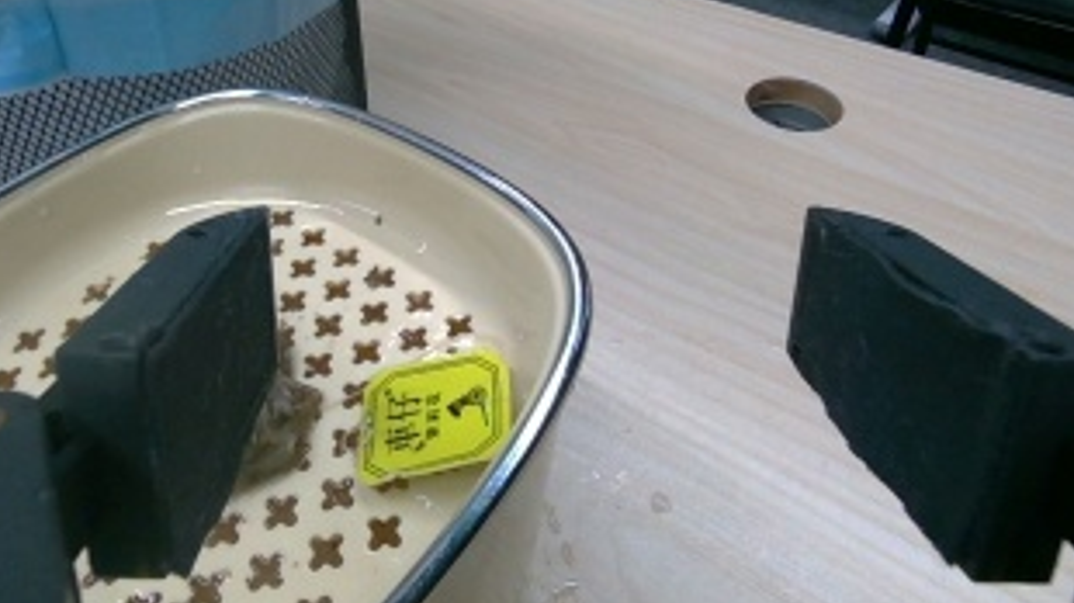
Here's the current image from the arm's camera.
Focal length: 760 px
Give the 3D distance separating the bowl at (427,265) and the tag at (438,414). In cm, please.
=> 4.6 cm
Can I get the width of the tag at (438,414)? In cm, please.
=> 3.1 cm
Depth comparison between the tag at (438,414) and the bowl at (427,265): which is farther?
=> the bowl
